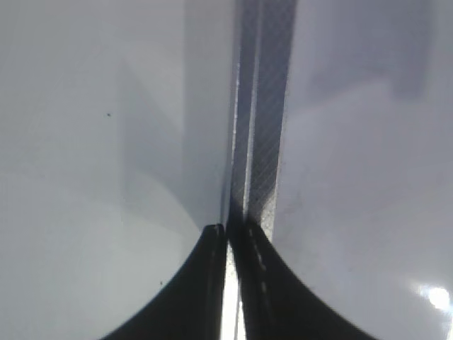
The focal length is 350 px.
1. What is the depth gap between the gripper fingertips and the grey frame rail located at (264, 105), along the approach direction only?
approximately 2.1 cm
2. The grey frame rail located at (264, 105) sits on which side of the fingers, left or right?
right
